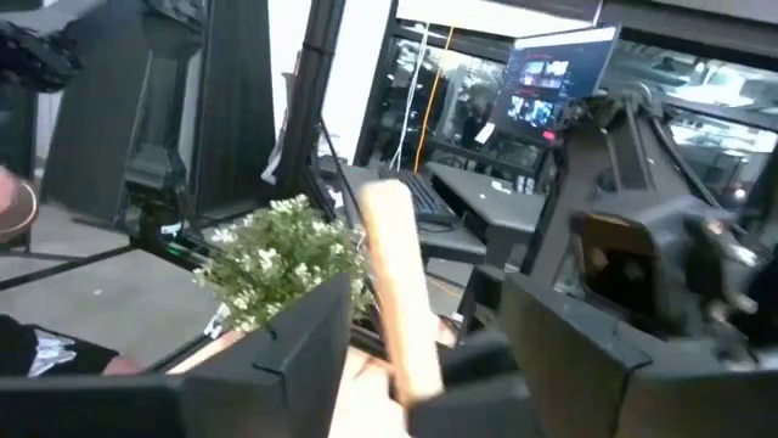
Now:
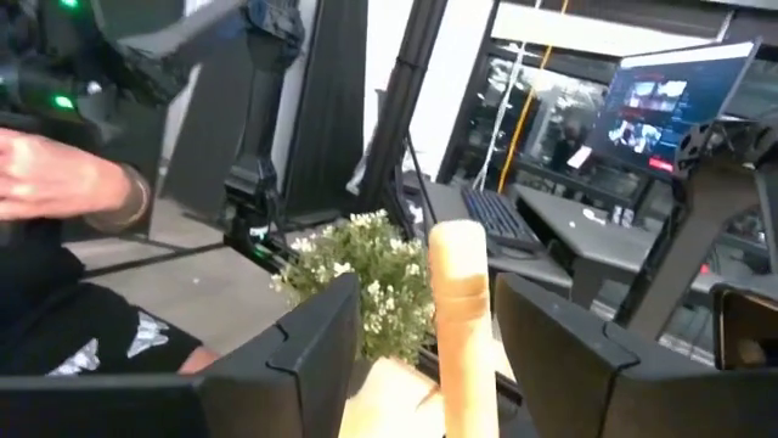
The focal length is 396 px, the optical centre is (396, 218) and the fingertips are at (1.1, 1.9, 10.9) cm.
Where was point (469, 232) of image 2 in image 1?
[396, 193]
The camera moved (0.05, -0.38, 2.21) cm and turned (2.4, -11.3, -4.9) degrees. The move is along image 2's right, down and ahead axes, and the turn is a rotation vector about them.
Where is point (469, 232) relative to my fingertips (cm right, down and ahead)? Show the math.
In image 1: (396, 193)
Lens distortion: too large to triangulate
Depth ≈ 11.8 cm
Right of the camera = (x - centre x) * depth / focal length = (469 - 396) * 11.8 / 396 = 2.2 cm
Down from the camera = (y - centre y) * depth / focal length = (232 - 218) * 11.8 / 396 = 0.4 cm
From the fingertips = (right, down, depth) - fingertips = (2.2, 0.4, 11.8) - (1.1, 1.9, 10.9) = (1.1, -1.5, 0.9) cm
Between the fingers? maybe
